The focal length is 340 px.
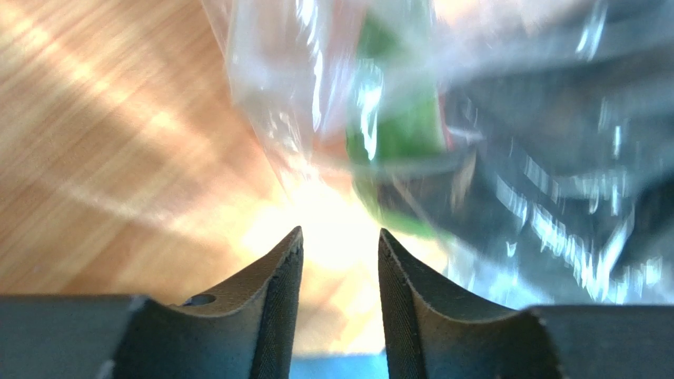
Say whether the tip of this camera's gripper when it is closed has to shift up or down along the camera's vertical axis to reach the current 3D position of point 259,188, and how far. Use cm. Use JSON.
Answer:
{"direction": "up", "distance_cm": 2.1}

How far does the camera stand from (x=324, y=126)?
0.186 metres

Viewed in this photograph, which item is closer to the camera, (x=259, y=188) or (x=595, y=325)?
(x=595, y=325)

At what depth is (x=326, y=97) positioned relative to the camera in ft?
0.583

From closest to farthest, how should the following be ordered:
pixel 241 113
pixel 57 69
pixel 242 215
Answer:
pixel 57 69
pixel 241 113
pixel 242 215

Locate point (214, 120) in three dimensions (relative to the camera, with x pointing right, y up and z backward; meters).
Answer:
(-0.059, 0.034, -0.158)

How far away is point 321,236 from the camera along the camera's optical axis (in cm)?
23.2

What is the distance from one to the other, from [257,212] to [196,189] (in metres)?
0.038

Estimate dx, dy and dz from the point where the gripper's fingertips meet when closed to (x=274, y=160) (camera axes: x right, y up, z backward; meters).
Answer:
(-0.036, 0.037, -0.037)

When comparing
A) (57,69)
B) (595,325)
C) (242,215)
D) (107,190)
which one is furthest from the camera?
(242,215)

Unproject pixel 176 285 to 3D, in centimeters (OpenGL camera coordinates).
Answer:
(-8.6, -4.8, -17.7)

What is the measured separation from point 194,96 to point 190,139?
0.020 metres

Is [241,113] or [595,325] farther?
[241,113]

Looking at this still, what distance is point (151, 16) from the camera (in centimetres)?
12.9

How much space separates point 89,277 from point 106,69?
89 millimetres

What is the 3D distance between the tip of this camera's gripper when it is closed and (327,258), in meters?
0.099

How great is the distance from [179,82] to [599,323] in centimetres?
15.6

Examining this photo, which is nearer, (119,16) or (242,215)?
(119,16)

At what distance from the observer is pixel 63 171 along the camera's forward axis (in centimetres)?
12.9

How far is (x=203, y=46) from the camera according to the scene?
0.144m

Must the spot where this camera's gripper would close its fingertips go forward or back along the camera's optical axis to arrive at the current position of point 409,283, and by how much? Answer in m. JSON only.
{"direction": "back", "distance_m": 0.062}

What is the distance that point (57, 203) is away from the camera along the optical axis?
132 mm

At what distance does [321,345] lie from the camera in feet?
0.909

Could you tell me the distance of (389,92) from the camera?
0.179 metres

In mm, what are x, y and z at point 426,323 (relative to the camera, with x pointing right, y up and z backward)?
(16, -25, -64)

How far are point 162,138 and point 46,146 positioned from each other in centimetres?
3.9

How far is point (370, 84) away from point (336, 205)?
0.083 metres
